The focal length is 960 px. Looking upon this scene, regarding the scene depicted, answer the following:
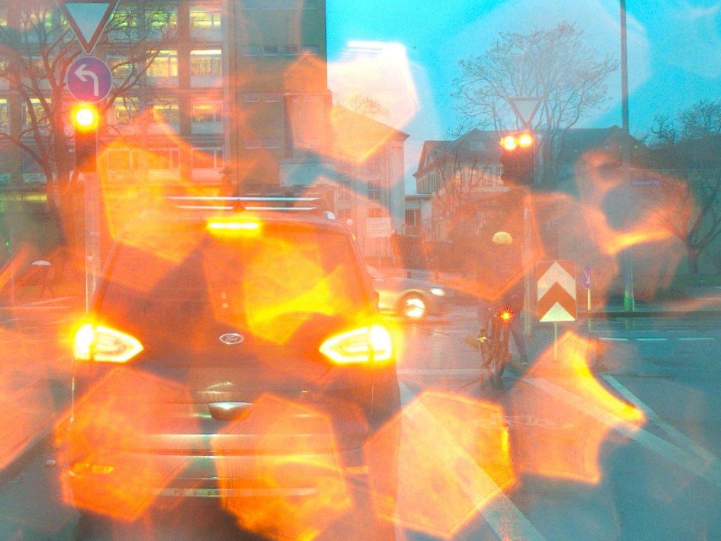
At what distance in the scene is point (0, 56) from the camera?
11957 mm

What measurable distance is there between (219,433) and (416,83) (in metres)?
11.8

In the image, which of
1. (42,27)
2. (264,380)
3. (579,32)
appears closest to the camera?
(264,380)

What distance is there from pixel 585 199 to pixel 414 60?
14.5ft

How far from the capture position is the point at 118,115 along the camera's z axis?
40.8 feet

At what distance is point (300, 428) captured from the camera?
470 centimetres

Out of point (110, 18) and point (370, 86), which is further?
point (370, 86)

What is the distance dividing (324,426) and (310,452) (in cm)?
14

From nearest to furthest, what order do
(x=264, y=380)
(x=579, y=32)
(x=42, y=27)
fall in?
1. (x=264, y=380)
2. (x=42, y=27)
3. (x=579, y=32)

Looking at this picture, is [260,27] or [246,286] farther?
[260,27]

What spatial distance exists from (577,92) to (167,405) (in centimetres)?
1219

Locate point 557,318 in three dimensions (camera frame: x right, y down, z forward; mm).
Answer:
(2553, 589, 12643)

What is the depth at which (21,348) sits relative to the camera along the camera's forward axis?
12.1 meters

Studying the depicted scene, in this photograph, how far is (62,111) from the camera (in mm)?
12271

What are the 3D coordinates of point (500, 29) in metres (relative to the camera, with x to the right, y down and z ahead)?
(2.25, -3.70, 15.51)

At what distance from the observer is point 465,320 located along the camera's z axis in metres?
12.7

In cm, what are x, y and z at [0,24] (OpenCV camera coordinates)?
(-457, -298, 1188)

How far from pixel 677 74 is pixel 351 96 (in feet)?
18.3

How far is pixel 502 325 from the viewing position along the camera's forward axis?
12.6 metres

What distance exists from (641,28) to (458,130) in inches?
169

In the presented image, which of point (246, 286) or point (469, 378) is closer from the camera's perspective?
point (246, 286)

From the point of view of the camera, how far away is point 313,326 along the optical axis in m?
4.75

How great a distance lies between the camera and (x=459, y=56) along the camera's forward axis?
15.7 m
